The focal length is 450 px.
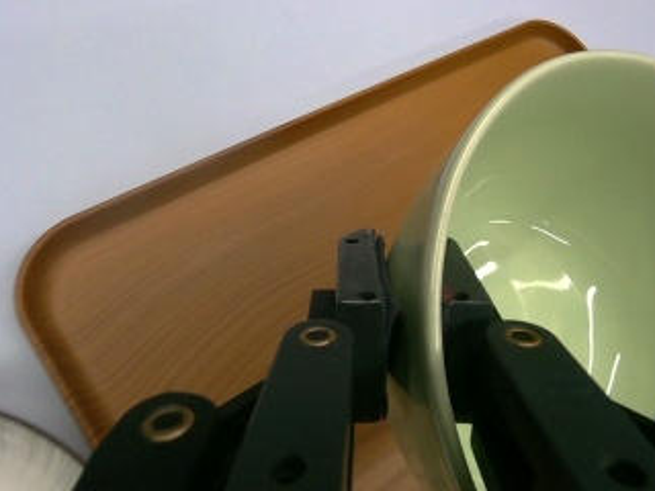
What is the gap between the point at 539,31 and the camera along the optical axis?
1.037 feet

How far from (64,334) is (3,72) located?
12.8 centimetres

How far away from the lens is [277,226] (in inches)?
8.58

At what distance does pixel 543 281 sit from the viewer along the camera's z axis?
172mm

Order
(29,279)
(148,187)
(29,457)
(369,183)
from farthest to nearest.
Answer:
(369,183), (148,187), (29,279), (29,457)

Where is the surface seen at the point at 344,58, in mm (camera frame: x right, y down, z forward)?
(11, -114, 269)

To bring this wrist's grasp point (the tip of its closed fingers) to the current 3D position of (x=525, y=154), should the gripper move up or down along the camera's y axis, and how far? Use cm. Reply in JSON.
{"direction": "up", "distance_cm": 3.9}

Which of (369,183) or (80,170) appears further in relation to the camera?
(369,183)

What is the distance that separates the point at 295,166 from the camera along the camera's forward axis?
232 mm

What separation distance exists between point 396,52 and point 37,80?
198 millimetres

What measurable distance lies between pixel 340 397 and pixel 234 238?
160mm

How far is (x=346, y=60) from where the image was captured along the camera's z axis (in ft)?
0.882

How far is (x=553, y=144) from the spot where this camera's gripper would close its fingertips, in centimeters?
8.1

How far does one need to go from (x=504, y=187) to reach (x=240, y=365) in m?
0.130

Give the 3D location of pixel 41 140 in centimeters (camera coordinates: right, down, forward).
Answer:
(-12.8, -4.7, 20.5)

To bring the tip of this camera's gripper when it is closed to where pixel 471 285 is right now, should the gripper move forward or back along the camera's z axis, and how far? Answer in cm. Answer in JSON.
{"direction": "back", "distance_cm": 2.9}

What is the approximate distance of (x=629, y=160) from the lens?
0.145 meters

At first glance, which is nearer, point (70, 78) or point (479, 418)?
point (479, 418)

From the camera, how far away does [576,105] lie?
0.125m

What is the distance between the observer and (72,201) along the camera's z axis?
19.9 centimetres

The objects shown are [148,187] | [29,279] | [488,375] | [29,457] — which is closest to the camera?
[488,375]

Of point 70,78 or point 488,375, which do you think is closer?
point 488,375

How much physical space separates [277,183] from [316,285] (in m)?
0.056

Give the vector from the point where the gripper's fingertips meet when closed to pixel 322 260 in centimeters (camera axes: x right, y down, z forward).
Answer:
(-1.8, 0.0, 10.5)

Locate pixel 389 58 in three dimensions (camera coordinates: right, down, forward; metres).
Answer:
(0.040, -0.118, 0.279)

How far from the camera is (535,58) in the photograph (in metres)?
0.311

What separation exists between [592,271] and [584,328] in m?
0.023
